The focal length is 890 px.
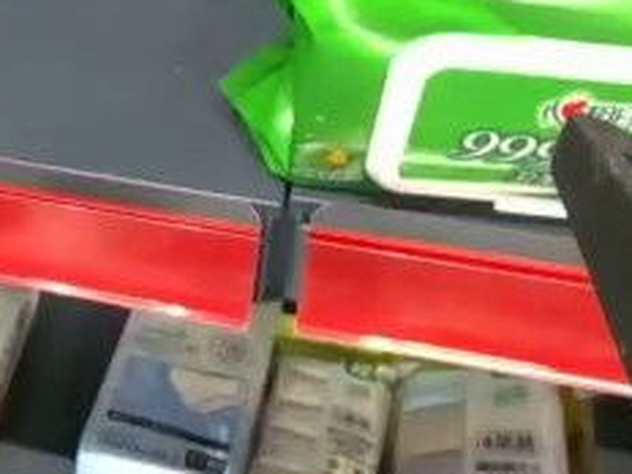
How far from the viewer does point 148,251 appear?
0.313m

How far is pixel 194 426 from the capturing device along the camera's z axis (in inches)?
26.19

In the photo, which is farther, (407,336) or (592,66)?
(407,336)

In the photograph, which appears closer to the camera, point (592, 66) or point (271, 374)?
point (592, 66)

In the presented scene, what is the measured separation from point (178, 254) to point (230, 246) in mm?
19

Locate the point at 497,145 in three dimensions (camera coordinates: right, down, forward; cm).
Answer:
(5.0, -2.7, 26.9)

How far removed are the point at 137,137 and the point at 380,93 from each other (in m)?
0.112

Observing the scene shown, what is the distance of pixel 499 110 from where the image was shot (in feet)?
0.839

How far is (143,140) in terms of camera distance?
329 millimetres

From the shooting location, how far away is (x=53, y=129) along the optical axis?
0.330 metres

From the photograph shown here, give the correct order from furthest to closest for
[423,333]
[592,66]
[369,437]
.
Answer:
[369,437], [423,333], [592,66]

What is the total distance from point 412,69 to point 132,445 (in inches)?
18.79

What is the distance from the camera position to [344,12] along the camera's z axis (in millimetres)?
234

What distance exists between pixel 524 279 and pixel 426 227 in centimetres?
3.3

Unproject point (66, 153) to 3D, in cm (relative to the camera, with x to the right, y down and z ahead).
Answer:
(-9.2, -3.1, 32.0)

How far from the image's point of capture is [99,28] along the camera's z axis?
378 mm

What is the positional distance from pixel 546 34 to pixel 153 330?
0.519 metres

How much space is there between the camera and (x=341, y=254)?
298 mm

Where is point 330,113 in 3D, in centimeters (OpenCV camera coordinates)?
(0.4, -3.7, 26.9)

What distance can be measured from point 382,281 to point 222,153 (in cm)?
7.6

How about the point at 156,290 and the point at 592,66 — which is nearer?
the point at 592,66

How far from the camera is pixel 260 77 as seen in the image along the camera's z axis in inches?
12.57

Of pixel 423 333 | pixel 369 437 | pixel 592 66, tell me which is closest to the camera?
pixel 592 66
